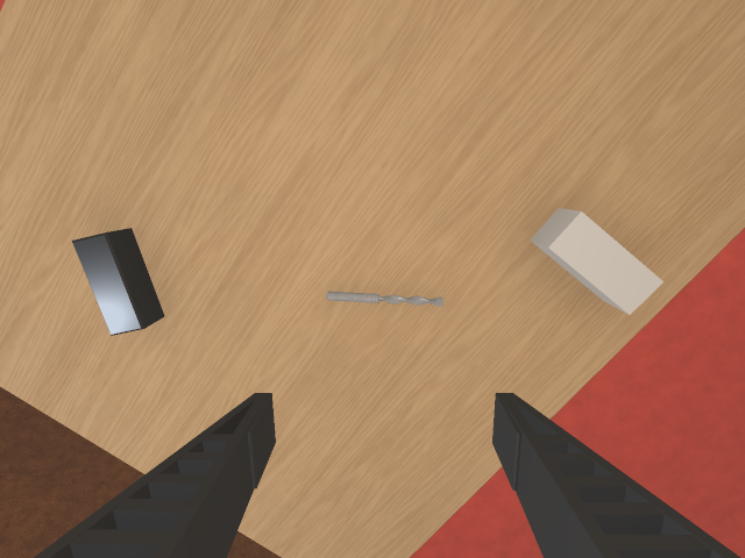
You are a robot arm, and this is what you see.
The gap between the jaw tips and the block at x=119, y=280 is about 10.1 in.
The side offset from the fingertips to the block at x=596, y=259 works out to 5.8 in right.
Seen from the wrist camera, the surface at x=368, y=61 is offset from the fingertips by 0.4 in left.
